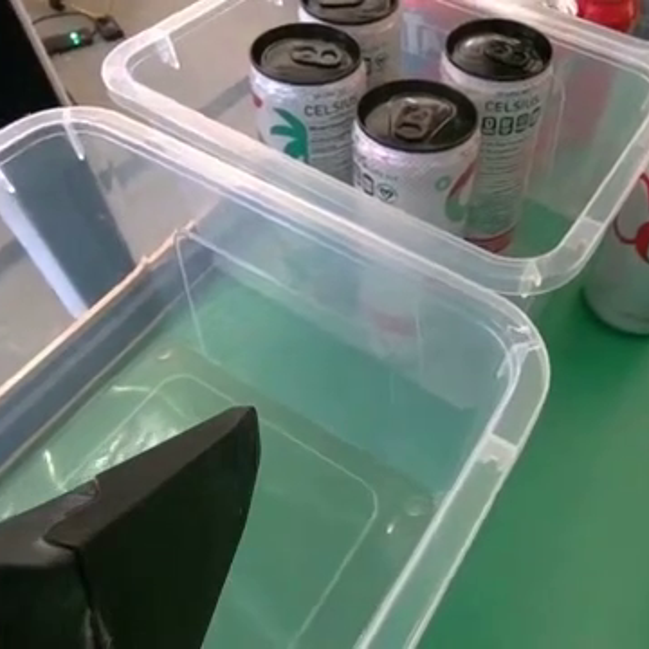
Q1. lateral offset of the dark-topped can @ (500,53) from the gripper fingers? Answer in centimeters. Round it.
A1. Looks like 3 cm to the right.

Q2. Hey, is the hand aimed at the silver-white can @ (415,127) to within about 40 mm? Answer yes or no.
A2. No.

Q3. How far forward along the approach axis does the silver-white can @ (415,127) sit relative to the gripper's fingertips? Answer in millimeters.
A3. The silver-white can @ (415,127): 175 mm.

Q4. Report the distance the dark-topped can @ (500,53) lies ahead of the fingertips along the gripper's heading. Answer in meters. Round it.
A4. About 0.23 m along the axis.

